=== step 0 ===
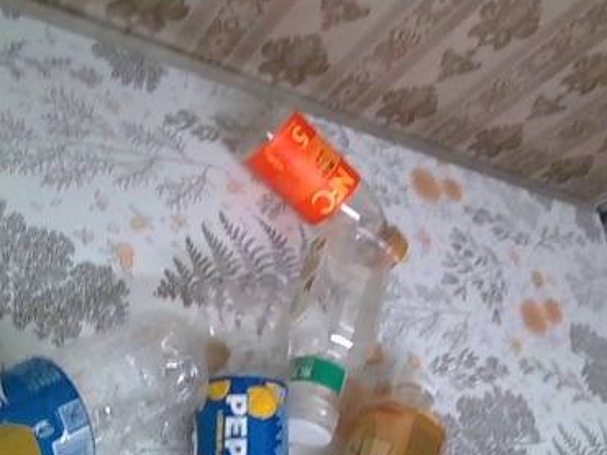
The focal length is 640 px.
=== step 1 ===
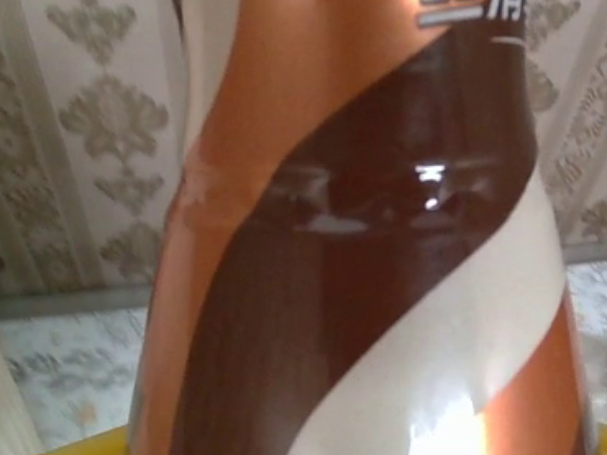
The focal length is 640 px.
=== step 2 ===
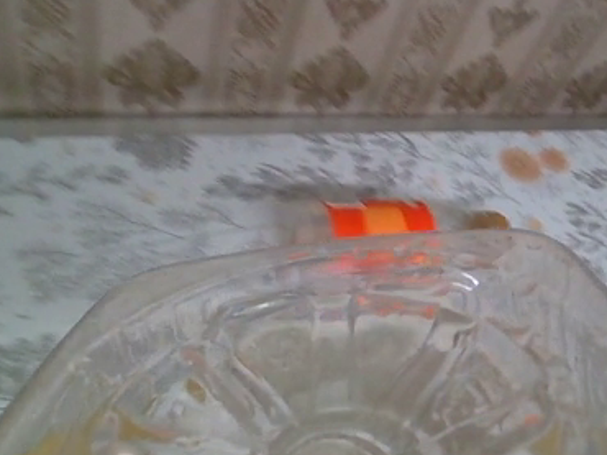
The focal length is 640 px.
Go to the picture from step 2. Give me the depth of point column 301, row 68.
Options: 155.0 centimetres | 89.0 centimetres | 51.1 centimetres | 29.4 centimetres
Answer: 51.1 centimetres
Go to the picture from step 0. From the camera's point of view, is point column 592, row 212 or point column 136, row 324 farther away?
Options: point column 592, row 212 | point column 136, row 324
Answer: point column 592, row 212
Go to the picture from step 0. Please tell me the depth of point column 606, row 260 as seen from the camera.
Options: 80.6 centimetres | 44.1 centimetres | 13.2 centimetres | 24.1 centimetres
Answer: 80.6 centimetres
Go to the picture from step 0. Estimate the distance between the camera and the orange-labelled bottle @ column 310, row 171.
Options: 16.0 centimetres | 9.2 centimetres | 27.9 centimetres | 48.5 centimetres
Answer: 48.5 centimetres
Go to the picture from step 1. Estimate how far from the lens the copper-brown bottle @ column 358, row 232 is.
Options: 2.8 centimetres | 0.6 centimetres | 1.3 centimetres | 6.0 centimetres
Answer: 6.0 centimetres
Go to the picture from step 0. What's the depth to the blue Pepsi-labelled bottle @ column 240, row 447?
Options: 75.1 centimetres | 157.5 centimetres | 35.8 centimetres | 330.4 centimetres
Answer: 35.8 centimetres
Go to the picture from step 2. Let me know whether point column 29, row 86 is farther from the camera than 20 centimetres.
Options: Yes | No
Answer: Yes
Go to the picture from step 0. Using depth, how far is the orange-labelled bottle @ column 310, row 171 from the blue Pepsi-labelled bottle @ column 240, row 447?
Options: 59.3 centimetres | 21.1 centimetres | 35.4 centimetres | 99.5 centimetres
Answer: 21.1 centimetres
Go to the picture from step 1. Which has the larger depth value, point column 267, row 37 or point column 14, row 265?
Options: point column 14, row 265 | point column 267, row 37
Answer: point column 14, row 265
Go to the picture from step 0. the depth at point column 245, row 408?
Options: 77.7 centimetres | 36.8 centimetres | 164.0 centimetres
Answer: 36.8 centimetres
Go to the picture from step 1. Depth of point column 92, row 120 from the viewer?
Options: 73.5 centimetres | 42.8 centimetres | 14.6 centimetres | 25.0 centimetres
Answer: 42.8 centimetres
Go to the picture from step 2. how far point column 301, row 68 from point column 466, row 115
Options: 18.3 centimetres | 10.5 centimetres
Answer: 18.3 centimetres
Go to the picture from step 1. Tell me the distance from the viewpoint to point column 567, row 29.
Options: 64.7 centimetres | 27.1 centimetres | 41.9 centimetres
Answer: 41.9 centimetres
